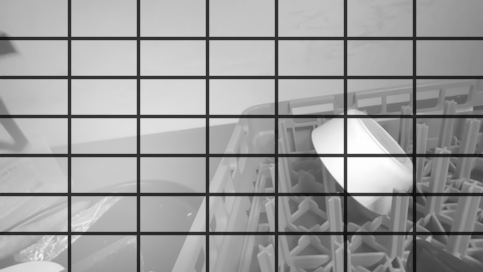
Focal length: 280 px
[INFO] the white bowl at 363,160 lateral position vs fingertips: right by 84 millimetres
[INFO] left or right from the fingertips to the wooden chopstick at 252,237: left
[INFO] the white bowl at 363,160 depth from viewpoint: 255 millimetres
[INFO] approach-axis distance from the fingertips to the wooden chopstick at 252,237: 159 millimetres
